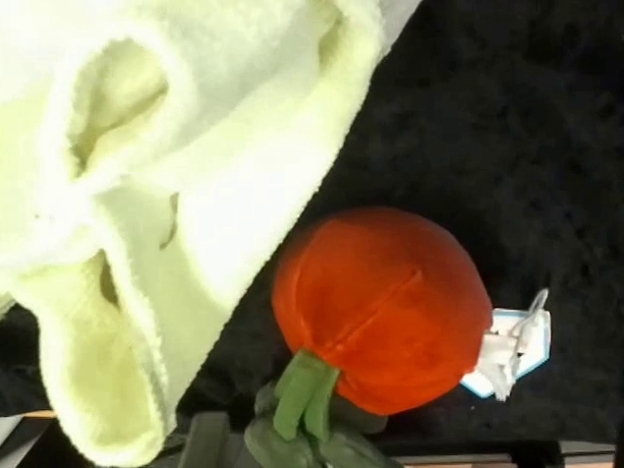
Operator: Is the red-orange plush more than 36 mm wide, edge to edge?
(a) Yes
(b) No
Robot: (a) Yes
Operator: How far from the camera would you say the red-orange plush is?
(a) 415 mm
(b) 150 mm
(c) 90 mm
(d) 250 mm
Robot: (d) 250 mm
